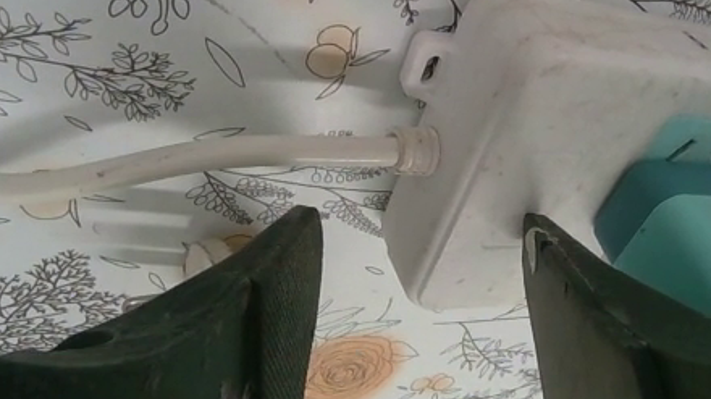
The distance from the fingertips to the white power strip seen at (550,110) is 43 mm.
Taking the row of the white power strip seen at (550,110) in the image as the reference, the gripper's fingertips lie below it.
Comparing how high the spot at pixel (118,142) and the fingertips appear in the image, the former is higher.
